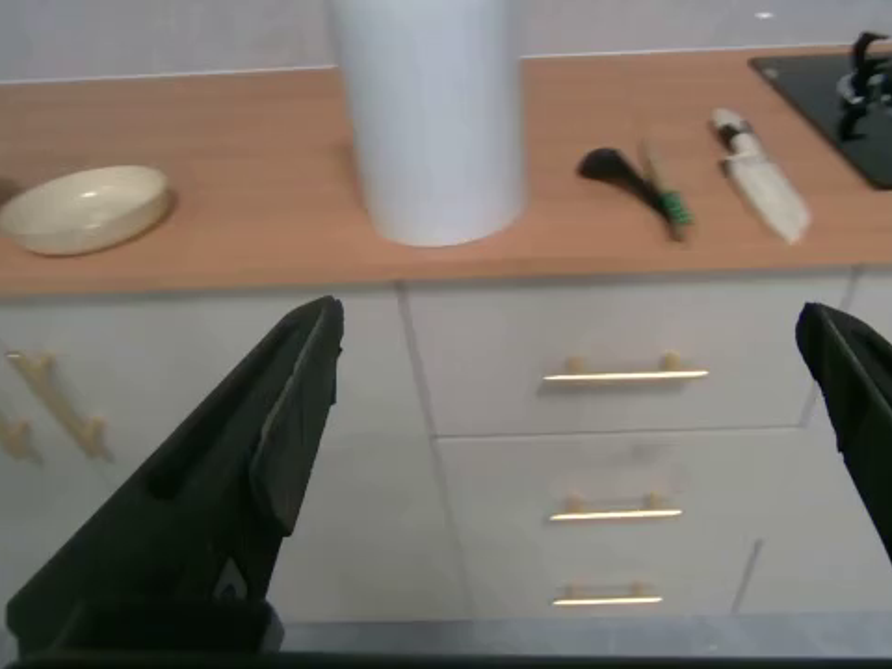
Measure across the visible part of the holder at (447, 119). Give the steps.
Physical span ≈ 12.3 cm
Opposite edges: (353, 125), (522, 115)
Apparent span = √((522 - 353)² + (125 - 115)²) = 169 px
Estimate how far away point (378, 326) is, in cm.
50.6
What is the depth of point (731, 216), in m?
0.497
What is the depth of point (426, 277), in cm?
45.5
